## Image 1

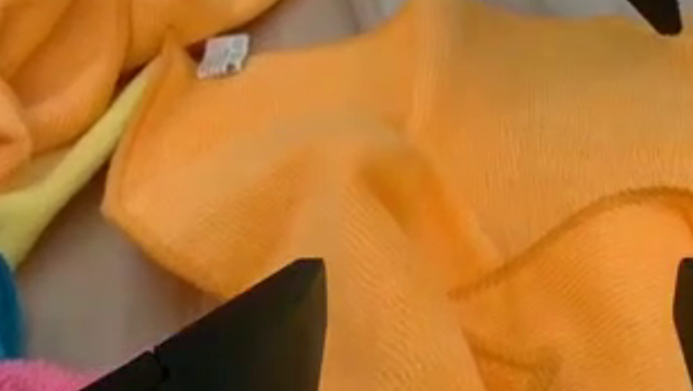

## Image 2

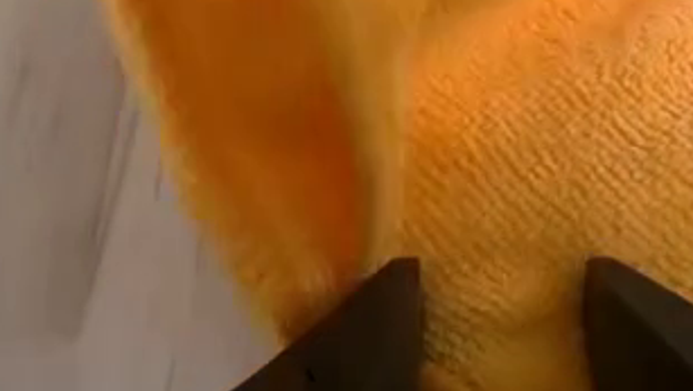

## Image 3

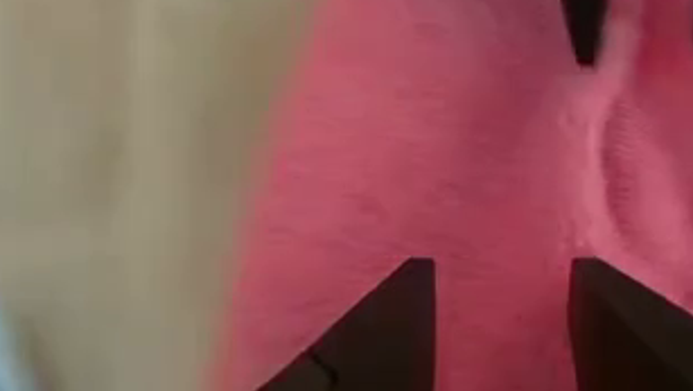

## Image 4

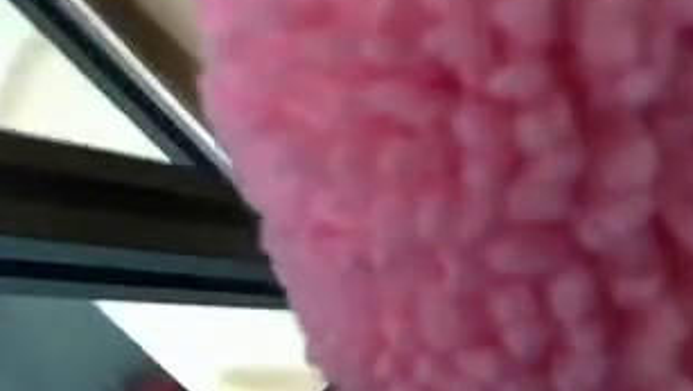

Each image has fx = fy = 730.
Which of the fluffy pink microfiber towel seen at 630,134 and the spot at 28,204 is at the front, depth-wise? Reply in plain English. The fluffy pink microfiber towel seen at 630,134, by the look of it.
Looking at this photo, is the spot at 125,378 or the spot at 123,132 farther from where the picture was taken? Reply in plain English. The spot at 125,378 is the more distant one.
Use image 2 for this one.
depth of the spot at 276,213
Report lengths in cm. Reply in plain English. Maybe 10.6 cm.
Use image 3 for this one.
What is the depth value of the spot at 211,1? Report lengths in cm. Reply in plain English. 16.7 cm or so.
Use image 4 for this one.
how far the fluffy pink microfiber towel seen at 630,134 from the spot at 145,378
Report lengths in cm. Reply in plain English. Looks like 166.1 cm.
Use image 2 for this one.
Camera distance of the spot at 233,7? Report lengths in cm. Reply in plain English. 10.3 cm or so.
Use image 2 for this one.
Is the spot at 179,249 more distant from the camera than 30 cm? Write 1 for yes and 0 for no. 0
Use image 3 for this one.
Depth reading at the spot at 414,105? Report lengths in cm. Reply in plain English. 16.3 cm from the camera.
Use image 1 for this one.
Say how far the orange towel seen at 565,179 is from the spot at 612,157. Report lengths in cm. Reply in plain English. About 2.3 cm, straight-line.
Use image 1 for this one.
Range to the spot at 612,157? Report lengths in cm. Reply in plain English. 27.3 cm from the camera.
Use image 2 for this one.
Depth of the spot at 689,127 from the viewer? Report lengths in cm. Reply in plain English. It's roughly 11.3 cm from the lens.
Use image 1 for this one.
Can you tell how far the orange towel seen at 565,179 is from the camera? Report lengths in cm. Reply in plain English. 26.8 cm, roughly.
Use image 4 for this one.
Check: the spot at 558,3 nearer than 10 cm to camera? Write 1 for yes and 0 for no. 1
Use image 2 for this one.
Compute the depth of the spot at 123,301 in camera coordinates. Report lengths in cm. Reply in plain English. The depth is 12.1 cm.
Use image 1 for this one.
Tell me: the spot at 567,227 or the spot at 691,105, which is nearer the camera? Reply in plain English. I'd say the spot at 567,227.
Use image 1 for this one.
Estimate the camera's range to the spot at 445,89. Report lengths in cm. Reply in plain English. I'd say 29.3 cm.
